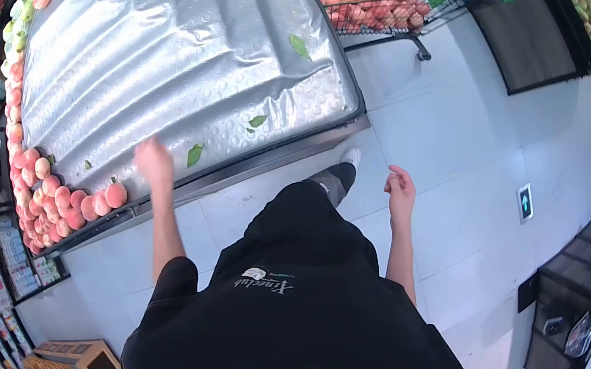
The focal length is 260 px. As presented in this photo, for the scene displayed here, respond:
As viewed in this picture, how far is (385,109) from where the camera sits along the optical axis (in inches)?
64.90

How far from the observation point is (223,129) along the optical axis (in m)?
0.665

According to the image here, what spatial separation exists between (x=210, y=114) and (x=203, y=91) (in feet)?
0.217

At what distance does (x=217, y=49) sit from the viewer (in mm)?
558

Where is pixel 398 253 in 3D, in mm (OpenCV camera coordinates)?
(219, 146, 512)

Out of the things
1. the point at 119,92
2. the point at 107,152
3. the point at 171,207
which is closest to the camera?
the point at 171,207

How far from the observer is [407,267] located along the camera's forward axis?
0.492 metres

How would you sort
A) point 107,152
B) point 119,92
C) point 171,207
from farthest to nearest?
1. point 107,152
2. point 119,92
3. point 171,207

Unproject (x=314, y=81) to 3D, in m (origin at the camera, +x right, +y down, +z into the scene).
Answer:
(0.049, -0.273, 0.645)

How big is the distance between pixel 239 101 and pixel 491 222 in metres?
1.949

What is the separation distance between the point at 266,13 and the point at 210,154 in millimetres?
426

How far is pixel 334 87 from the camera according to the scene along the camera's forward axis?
0.641 meters

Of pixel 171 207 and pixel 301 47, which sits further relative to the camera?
pixel 301 47

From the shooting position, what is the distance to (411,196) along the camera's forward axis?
0.542 metres

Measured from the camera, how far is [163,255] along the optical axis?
449 millimetres

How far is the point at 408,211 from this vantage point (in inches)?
21.06

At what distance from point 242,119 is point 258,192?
1054mm

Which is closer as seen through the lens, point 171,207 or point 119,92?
point 171,207

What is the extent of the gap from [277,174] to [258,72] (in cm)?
109.6

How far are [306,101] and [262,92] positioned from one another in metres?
0.116

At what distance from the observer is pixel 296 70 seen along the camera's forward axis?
62.4cm

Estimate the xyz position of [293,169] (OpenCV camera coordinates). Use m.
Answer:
(-0.014, -0.096, 1.642)

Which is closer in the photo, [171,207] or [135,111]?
[171,207]
